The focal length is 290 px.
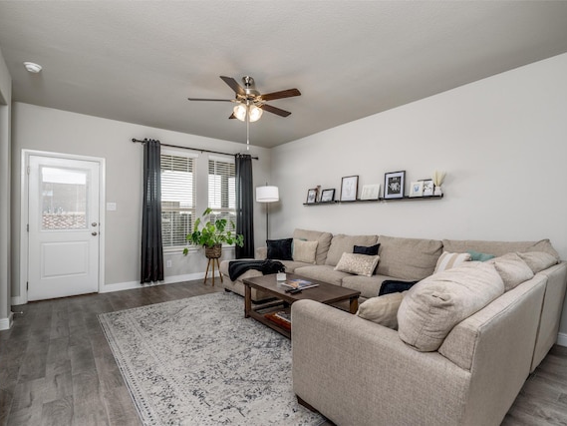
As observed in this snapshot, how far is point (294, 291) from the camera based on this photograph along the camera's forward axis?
2766 mm

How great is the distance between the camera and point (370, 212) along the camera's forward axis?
169 inches

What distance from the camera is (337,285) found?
3.12 meters

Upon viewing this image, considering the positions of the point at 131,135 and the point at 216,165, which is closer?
the point at 131,135

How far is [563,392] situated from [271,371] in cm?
199

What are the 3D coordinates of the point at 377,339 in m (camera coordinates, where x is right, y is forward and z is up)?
(0.41, 1.28, -0.55)

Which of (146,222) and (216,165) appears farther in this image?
(216,165)

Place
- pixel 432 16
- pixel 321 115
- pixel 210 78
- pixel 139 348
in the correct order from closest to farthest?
pixel 432 16 < pixel 139 348 < pixel 210 78 < pixel 321 115

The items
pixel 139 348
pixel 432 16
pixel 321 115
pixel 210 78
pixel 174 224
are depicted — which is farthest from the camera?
pixel 174 224

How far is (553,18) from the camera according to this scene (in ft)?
7.01

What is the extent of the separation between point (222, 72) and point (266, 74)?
17.5 inches

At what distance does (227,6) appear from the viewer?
211 centimetres

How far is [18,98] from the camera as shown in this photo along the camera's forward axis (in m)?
3.87

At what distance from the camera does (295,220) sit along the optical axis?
569 cm

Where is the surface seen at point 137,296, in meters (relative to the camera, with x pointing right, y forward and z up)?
(-2.08, 4.28, -1.19)

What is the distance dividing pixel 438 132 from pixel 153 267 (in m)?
4.56

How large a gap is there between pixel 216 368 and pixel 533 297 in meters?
2.13

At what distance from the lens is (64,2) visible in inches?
84.3

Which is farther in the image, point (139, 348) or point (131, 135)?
point (131, 135)

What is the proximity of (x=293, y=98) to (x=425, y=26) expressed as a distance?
1.70m

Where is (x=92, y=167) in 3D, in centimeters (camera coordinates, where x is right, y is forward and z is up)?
(-288, 455, 69)

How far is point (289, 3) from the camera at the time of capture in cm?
208

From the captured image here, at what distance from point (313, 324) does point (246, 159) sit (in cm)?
468
